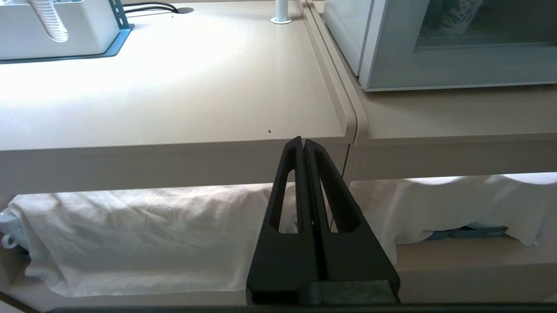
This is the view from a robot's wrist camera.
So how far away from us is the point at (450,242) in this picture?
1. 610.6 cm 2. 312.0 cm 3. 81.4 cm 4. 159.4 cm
3
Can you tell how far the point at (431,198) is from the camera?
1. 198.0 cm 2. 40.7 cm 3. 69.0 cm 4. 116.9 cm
3
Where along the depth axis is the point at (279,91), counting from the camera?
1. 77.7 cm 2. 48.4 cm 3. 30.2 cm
2
